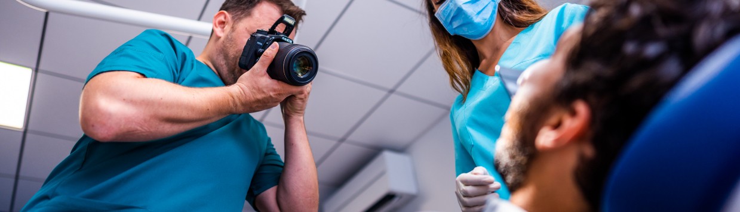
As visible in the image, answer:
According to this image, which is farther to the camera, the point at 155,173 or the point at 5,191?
the point at 5,191

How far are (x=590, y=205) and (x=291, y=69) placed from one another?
747mm

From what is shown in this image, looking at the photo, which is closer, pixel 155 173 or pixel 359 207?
pixel 155 173

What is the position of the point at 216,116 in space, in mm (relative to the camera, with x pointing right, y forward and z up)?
(-312, 1074, -21)

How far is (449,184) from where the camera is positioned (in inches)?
130

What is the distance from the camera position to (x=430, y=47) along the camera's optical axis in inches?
114

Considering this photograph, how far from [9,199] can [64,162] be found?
3.59 m

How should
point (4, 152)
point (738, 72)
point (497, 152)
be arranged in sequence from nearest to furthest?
point (738, 72), point (497, 152), point (4, 152)

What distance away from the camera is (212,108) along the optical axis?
106 centimetres

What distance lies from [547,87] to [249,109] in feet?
2.30

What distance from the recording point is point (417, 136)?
373 cm

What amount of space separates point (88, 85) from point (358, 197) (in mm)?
2977

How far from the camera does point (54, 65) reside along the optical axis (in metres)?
2.77

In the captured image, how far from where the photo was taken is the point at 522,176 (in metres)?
0.62

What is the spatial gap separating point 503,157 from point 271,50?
2.14 ft

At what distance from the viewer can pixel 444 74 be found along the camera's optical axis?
10.2ft

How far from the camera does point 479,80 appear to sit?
137cm

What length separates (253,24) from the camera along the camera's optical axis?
1.47 meters

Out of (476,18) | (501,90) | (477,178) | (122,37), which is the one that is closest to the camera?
(477,178)

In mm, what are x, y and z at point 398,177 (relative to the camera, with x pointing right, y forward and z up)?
(192, 3623, -489)

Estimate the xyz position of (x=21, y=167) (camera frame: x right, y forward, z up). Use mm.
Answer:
(-2363, 3590, -420)

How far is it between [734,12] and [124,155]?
1.01 metres

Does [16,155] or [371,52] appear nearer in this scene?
[371,52]
